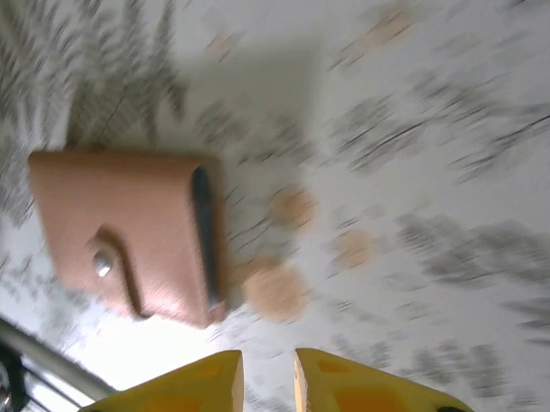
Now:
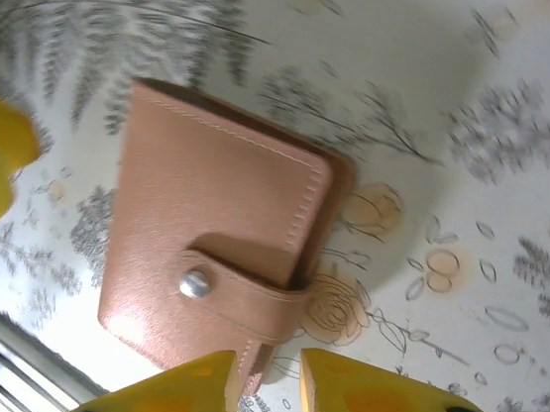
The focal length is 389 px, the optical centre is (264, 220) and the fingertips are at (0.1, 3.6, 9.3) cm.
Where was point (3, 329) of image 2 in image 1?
[33, 348]
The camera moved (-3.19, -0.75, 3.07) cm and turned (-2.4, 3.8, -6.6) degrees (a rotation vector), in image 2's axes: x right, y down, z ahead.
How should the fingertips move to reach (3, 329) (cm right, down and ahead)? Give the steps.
Match in image 1: (33, 348)
Lens distortion: small
Corrected for the turn = (33, 348) rotated by (2.4, -3.8, 6.6) degrees = (-13, 306)
Disparity in y = 306 - 329 = -23 px
Pixels from centre = 306 - 220 = 86 px
Depth = (focal length × move down - pixels from centre × move ahead) / disparity = (389 × (-0.75) - 86 × 3.07) / (-23) = (-291.75 - 264.02) / (-23) = -555.77 / (-23) = 24.2 cm
Right of the camera ≈ -16.5 cm
Down from the camera ≈ 6.9 cm
From the fingertips = (right, down, depth) - fingertips = (-16.5, 6.9, 24.2) - (0.1, 3.6, 9.3) = (-16.6, 3.3, 14.9) cm
Between the fingers? no
